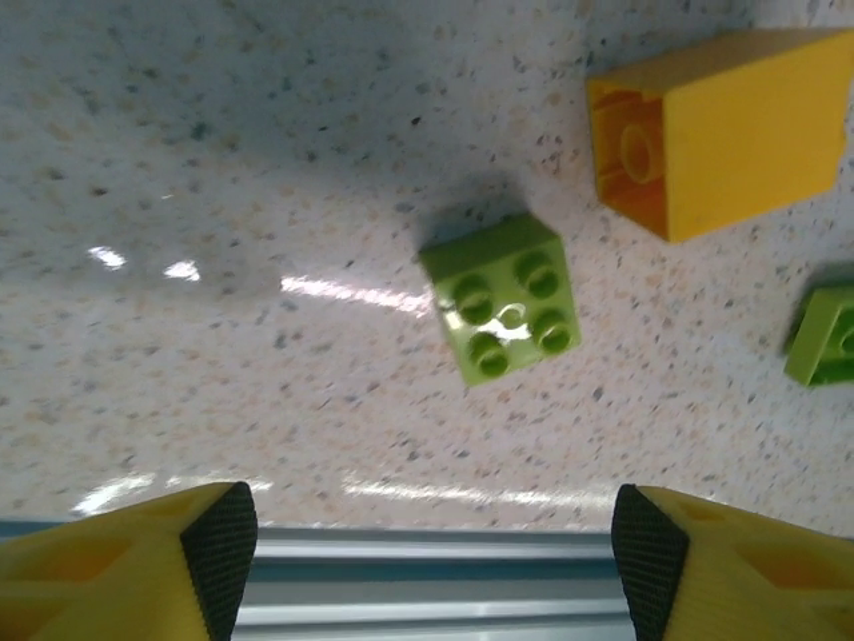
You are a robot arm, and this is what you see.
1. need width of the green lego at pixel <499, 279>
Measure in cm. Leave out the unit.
3.1
